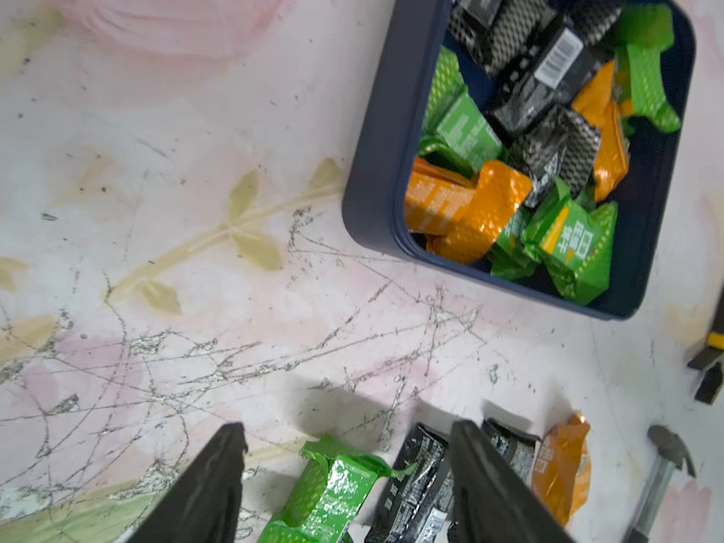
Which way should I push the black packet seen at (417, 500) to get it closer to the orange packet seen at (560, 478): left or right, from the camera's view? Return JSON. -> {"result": "right"}
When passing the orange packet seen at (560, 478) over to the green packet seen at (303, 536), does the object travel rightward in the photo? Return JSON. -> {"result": "no"}
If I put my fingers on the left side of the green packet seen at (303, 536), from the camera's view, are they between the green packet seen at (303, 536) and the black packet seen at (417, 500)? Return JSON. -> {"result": "no"}
